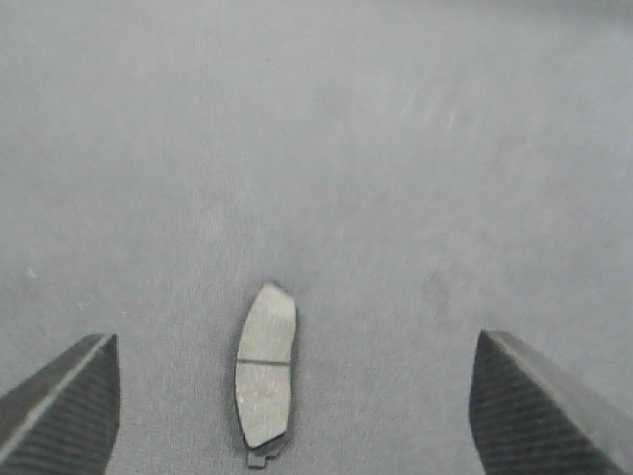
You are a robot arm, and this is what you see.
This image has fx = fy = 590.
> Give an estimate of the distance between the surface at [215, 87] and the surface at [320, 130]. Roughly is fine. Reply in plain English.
0.10 meters or so.
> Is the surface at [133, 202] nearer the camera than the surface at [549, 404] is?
No
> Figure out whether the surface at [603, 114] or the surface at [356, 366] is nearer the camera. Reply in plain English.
The surface at [356, 366], it seems.
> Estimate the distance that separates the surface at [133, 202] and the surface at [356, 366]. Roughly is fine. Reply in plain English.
Close to 0.20 meters.
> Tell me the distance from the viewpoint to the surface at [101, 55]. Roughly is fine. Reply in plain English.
0.50 meters.
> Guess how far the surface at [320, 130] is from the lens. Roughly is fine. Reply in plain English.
Approximately 0.47 meters.
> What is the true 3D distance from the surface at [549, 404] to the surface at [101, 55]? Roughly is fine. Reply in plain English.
My estimate is 0.50 meters.
